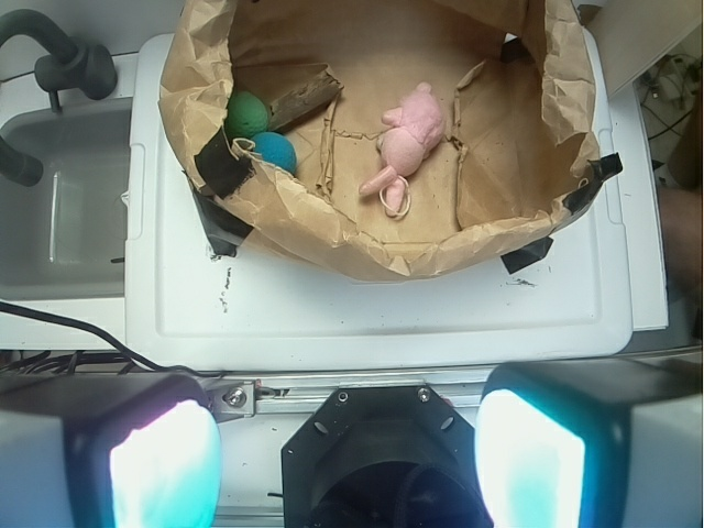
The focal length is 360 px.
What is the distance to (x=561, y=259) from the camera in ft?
0.937

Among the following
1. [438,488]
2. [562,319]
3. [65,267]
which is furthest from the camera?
[65,267]

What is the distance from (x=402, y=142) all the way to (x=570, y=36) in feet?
0.390

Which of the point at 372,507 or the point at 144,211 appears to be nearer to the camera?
the point at 372,507

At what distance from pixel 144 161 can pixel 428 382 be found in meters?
0.293

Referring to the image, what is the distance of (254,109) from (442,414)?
265 millimetres

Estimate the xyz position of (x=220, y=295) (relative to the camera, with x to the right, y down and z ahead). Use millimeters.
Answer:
(-91, 21, 290)

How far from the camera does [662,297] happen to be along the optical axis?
0.284 meters

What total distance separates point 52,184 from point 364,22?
33.8 cm

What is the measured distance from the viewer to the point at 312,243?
18.0cm

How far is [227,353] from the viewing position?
28.5 centimetres

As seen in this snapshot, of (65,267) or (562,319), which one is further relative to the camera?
(65,267)

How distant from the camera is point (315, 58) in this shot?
11.87 inches

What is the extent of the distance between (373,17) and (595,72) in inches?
7.94

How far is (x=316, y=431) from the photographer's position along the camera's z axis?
26.2cm

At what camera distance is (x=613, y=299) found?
282mm

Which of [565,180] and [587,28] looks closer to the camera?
[565,180]

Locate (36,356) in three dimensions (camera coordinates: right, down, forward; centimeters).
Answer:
(-25.9, 7.6, 29.6)

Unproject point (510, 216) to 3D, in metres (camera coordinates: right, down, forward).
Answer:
(0.141, -0.042, 0.286)

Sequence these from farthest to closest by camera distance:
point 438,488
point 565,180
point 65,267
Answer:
point 65,267 > point 565,180 > point 438,488

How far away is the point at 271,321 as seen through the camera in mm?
286

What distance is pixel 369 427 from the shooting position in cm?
24.9

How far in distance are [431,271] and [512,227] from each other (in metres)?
0.043
